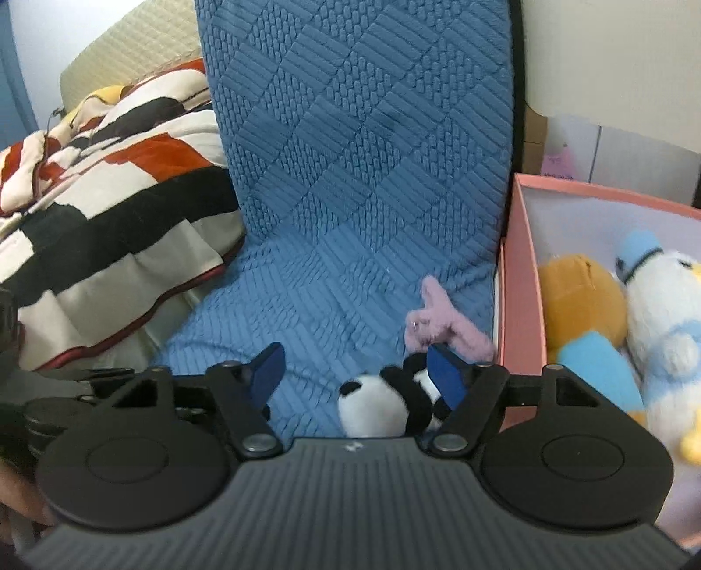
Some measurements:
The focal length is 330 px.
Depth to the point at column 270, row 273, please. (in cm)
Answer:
That's 40.0 cm.
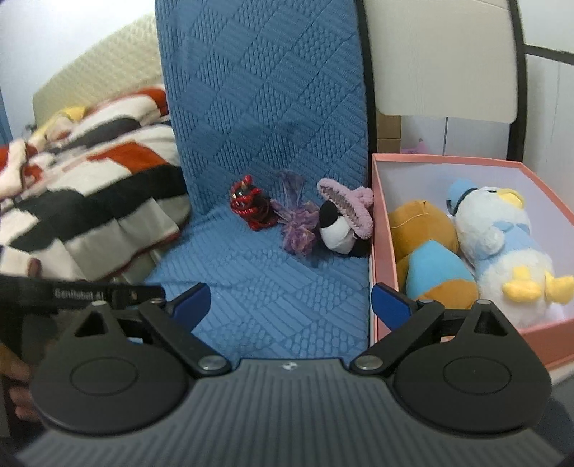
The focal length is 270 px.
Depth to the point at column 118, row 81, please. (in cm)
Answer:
That's 92.8 cm.
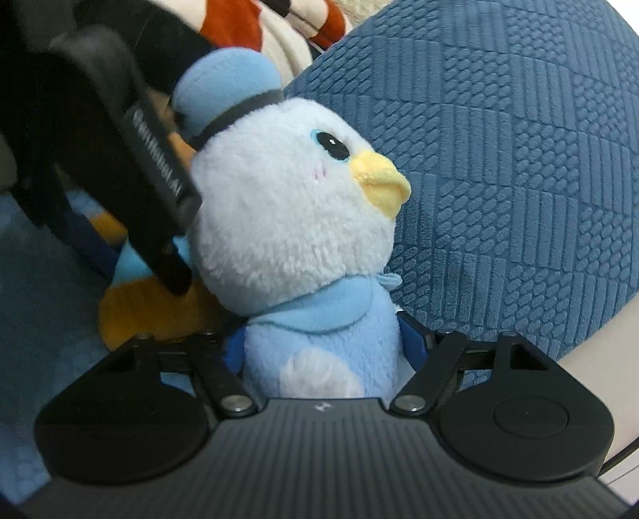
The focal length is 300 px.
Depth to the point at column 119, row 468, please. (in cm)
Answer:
That's 3.5 cm.
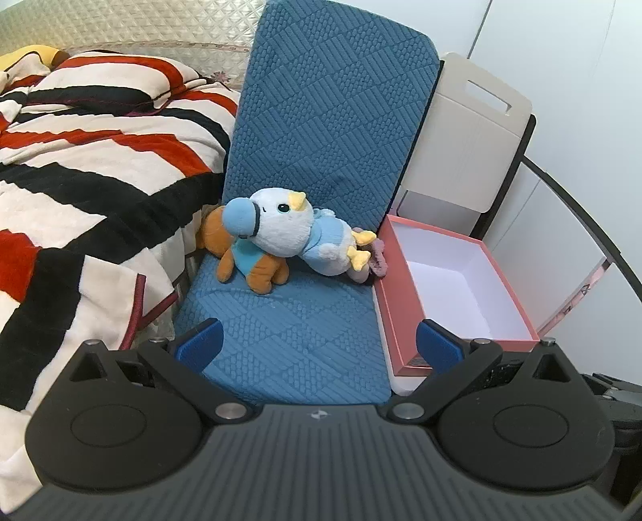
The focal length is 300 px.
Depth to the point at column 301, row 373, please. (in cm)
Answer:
That's 47.1 cm.
